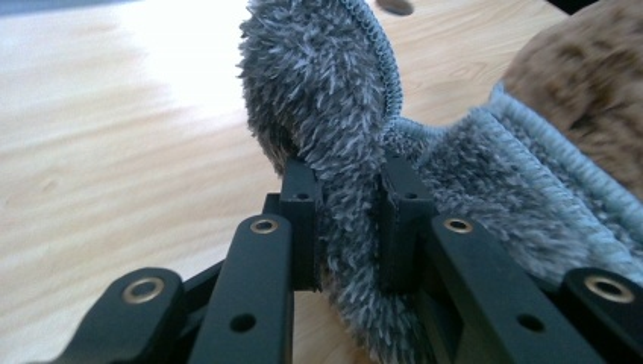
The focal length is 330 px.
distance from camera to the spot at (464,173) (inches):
5.2
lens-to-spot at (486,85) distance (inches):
13.5
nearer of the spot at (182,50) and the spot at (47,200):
spot at (47,200)
